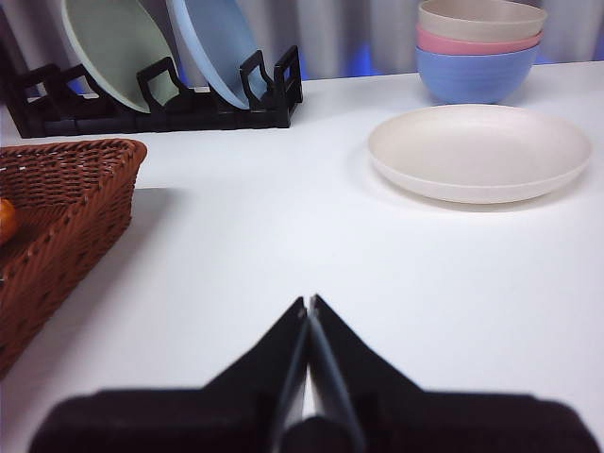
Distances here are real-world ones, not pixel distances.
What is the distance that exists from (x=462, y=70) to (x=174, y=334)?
43.3 centimetres

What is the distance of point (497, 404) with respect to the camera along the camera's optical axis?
5.6 centimetres

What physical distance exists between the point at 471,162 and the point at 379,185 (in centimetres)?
9.5

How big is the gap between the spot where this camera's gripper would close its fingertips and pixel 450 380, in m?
0.139

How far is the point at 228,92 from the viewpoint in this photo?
539 millimetres

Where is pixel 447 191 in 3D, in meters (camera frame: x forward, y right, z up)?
(0.348, 0.113, 0.028)

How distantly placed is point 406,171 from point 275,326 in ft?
1.120

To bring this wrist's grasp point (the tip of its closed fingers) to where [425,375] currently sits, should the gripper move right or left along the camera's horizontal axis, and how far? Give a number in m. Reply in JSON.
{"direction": "right", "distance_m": 0.062}

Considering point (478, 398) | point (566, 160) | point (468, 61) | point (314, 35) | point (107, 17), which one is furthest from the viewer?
point (314, 35)

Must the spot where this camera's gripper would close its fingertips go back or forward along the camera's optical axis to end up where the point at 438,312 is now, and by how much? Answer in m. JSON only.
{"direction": "forward", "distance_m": 0.145}

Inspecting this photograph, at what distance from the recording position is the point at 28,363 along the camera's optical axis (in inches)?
10.39

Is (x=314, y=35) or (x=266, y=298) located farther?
(x=314, y=35)

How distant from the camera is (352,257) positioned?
0.322 m

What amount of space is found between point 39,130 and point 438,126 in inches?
22.19

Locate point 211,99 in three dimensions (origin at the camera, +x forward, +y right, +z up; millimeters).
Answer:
(650, -149, 192)

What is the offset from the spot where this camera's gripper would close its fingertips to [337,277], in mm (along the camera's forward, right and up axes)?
(182, 19, -8)

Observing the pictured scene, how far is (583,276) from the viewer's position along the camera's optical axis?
28.2 cm

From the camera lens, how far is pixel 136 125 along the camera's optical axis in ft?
1.982

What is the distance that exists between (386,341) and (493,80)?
1.288 feet

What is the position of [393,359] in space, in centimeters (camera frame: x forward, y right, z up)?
(24.2, 4.7, -7.6)

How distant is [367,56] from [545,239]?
0.522 m

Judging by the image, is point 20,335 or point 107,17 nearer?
point 20,335

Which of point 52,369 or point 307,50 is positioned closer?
point 52,369

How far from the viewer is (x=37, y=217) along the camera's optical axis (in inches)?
15.67

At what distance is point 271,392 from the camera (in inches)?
2.94

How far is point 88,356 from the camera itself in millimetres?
265

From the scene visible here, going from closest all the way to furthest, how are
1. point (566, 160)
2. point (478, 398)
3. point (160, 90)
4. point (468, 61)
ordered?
1. point (478, 398)
2. point (566, 160)
3. point (468, 61)
4. point (160, 90)
